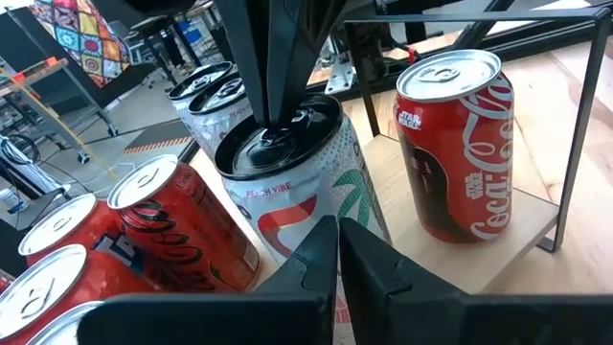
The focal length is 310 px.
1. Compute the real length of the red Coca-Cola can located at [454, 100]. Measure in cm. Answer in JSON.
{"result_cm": 12.9}
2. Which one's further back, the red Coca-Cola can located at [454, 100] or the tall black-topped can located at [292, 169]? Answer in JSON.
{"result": "red Coca-Cola can"}
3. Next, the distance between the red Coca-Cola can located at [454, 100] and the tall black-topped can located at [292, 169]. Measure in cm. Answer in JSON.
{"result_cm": 9.8}
